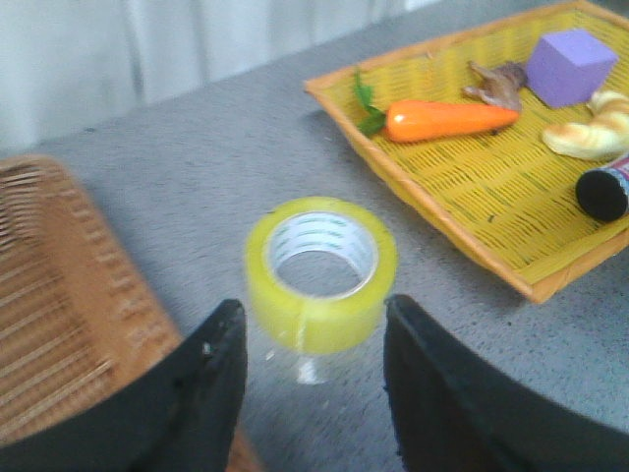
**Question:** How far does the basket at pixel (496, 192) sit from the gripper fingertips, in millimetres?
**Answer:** 387 mm.

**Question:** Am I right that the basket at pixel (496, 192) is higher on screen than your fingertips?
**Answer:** Yes.

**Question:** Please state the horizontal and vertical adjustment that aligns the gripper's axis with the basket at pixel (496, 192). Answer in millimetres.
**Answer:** Right 176 mm, down 68 mm.

